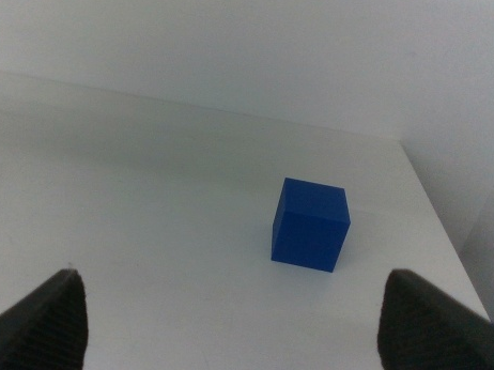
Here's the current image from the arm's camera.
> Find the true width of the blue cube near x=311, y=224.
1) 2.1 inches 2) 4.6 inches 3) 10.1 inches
1
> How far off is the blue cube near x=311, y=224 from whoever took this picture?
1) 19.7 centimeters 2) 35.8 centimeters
2
